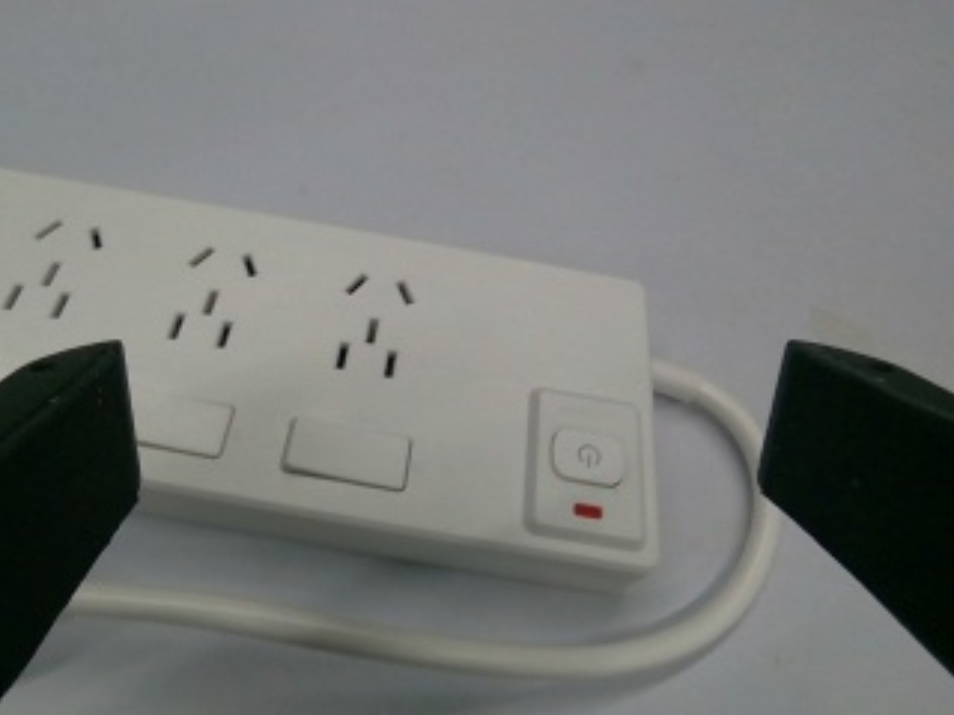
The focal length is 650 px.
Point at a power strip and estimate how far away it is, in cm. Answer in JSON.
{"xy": [395, 385], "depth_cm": 16.7}
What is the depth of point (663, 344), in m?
0.211
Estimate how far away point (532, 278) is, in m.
0.189
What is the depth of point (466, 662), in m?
0.138
